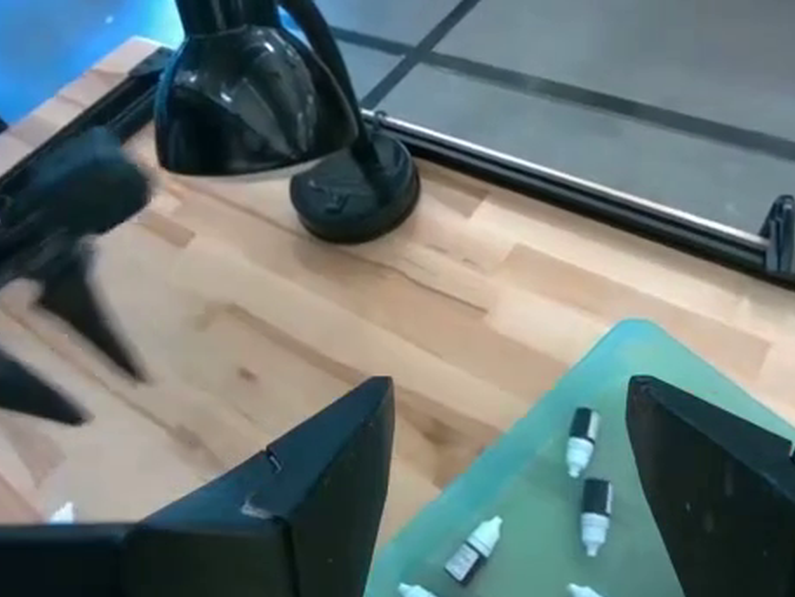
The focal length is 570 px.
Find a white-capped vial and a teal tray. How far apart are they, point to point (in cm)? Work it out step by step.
White-capped vial: at (468, 557), depth ≈ 37.1 cm
Teal tray: at (515, 486), depth ≈ 40.0 cm
Gap in the image plane ≈ 5.1 cm
Depth gap = 40.0 − 37.1 = 2.9 cm
Distance = √(gap in the image plane² + depth gap²) = √(5.1² + 2.9²) = 5.9 cm
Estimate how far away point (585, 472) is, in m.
0.401
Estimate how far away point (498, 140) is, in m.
1.917
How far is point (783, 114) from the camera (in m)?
1.799
